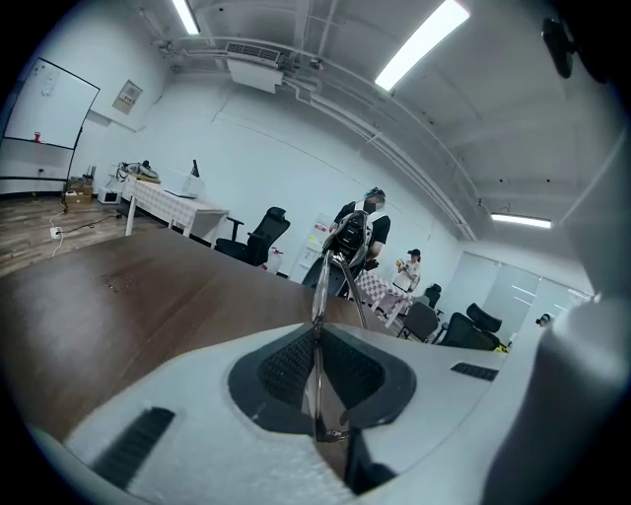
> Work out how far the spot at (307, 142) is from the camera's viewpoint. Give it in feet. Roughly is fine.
approximately 7 feet
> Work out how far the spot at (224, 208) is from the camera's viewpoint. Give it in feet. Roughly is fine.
approximately 7 feet
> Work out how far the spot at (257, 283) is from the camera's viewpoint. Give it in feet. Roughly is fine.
approximately 2 feet
